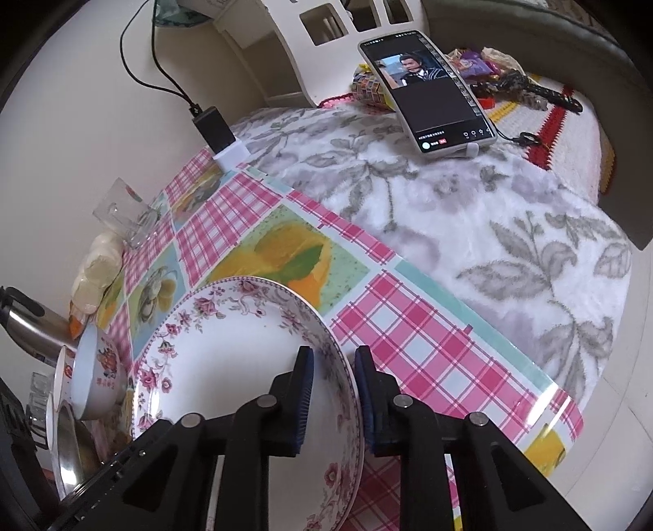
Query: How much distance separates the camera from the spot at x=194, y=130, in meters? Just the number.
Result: 0.445
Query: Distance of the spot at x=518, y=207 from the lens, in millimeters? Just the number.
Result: 133
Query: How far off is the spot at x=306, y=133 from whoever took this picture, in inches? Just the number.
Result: 11.2
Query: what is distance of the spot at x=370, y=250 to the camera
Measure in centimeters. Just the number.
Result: 16.0
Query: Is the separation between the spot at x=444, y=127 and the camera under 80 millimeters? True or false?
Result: false
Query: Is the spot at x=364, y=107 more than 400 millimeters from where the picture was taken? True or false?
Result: false
